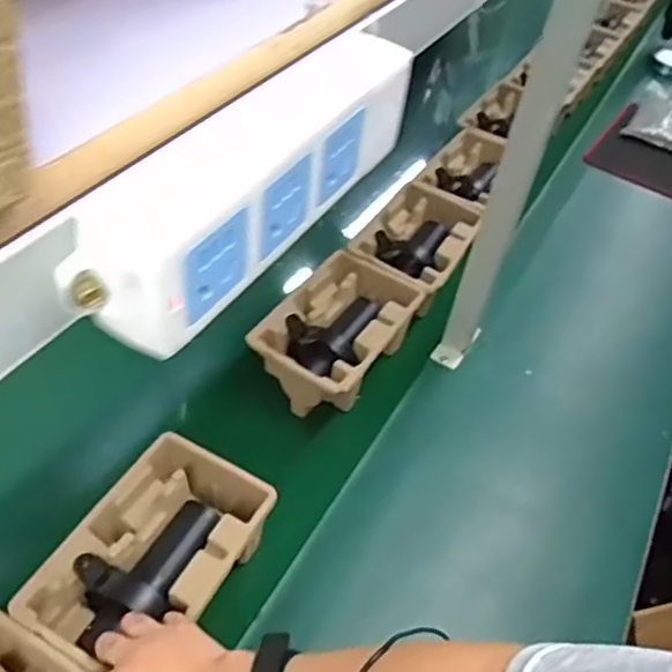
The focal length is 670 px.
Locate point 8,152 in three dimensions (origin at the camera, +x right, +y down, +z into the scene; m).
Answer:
(-0.079, -0.044, 0.161)

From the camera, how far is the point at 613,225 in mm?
1257

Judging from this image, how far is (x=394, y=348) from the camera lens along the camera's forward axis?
0.96 metres

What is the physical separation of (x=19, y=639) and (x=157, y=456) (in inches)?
8.30

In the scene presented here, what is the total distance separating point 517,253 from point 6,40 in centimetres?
113.3

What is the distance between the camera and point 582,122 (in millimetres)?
1389

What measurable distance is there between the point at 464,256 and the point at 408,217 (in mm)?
163

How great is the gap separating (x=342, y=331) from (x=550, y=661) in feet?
1.80

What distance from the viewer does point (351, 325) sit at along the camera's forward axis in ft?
2.83

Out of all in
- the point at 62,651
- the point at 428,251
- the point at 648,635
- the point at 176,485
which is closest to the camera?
the point at 62,651

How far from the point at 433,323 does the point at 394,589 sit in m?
0.37

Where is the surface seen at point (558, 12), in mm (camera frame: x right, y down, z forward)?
(208, -303, 629)

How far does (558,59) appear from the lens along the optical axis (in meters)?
0.66

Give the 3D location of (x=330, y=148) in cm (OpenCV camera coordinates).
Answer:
(-0.2, -7.4, 26.5)

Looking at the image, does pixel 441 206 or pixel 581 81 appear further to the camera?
pixel 581 81

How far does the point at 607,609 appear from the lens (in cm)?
72.1

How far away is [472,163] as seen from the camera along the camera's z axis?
1.15 meters

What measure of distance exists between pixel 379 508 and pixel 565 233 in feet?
2.35

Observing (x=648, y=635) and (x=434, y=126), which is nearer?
(x=648, y=635)

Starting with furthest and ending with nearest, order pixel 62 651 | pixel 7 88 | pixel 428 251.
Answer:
pixel 428 251
pixel 62 651
pixel 7 88

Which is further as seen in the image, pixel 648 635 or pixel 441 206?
pixel 648 635

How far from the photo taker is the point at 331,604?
28.38 inches

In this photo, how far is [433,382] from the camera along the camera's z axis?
0.94 metres
